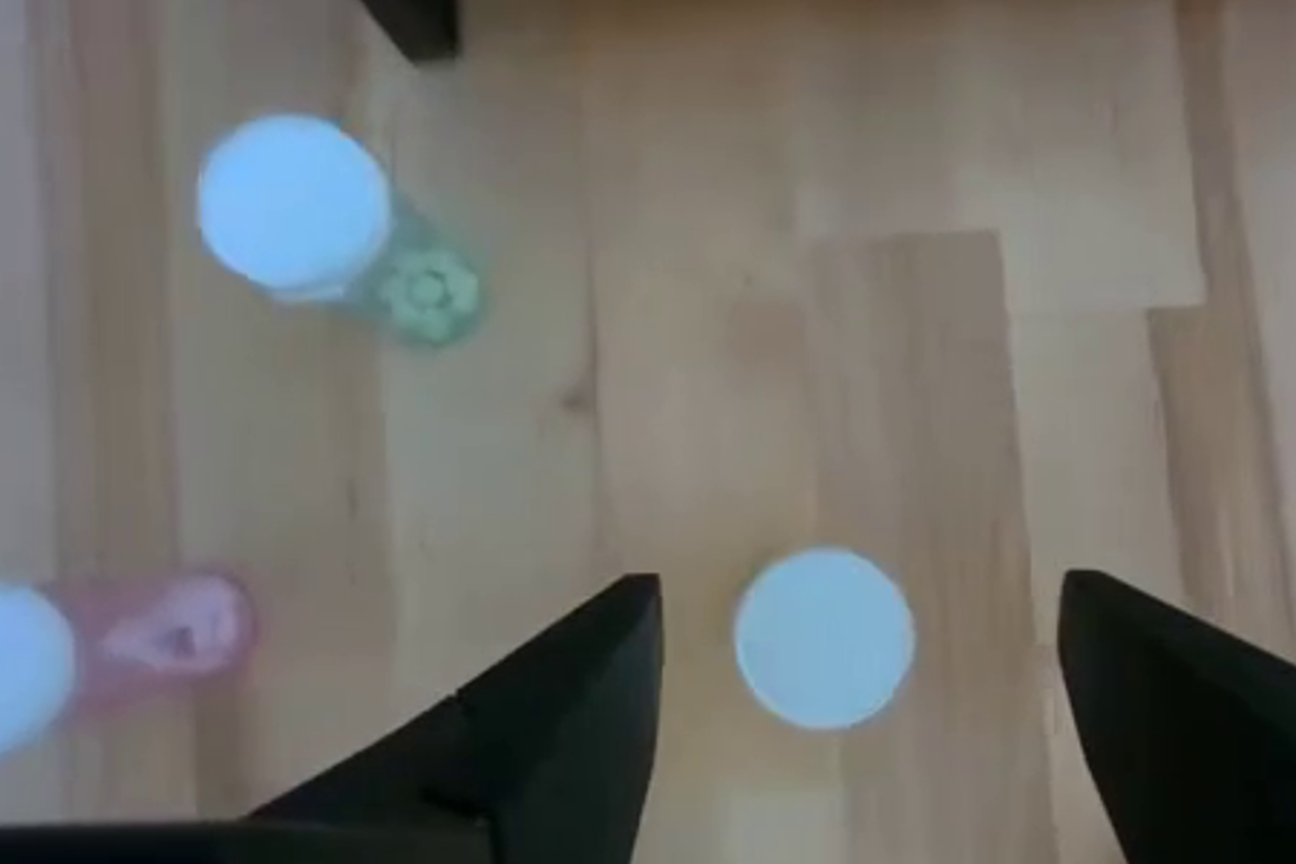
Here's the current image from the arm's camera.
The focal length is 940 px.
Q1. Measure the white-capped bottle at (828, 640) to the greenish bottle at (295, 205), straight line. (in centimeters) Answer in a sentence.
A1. The Euclidean distance from the white-capped bottle at (828, 640) to the greenish bottle at (295, 205) measures 10.3 centimeters.

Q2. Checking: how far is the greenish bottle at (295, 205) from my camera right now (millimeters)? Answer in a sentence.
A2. The camera sees the greenish bottle at (295, 205) at a depth of 139 millimeters.

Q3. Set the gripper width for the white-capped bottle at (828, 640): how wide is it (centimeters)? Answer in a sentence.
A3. To grasp the white-capped bottle at (828, 640), the gripper must open about 2.7 centimeters.

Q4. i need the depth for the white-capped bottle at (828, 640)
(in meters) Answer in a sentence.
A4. The distance from the camera to the white-capped bottle at (828, 640) is 0.140 meters.

